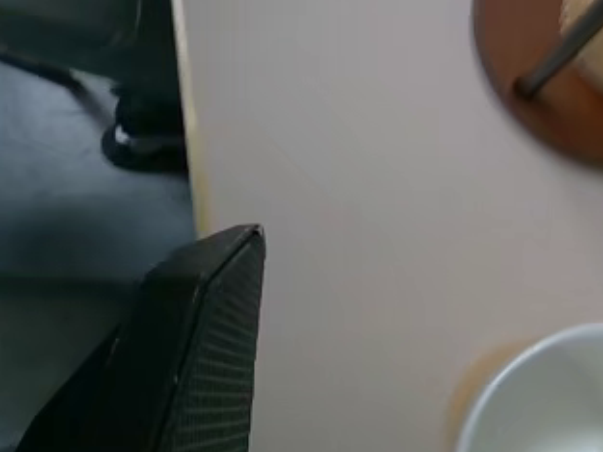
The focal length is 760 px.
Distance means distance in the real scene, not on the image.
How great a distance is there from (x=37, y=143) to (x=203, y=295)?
94.2 centimetres

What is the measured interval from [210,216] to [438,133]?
8.5 centimetres

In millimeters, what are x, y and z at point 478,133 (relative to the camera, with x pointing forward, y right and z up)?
(268, 64, 33)

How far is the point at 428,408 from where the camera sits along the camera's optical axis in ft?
0.853

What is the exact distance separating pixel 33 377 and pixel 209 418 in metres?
0.392

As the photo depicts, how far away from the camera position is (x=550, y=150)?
26.6 cm

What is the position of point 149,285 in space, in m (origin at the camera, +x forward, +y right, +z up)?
(0.082, -0.016, -0.006)

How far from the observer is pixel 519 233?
26.5 centimetres

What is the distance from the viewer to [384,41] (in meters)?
0.270

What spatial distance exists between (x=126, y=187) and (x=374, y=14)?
2.393 feet

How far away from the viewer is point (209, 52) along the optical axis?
10.68 inches

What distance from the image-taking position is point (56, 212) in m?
0.957

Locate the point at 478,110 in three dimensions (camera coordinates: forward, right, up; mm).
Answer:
(268, 64, 41)

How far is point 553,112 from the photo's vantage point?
0.260 m

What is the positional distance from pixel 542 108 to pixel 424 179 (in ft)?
0.159

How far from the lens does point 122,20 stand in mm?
486

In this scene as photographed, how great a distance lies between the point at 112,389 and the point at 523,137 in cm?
22.4

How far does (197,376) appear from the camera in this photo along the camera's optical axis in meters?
0.072
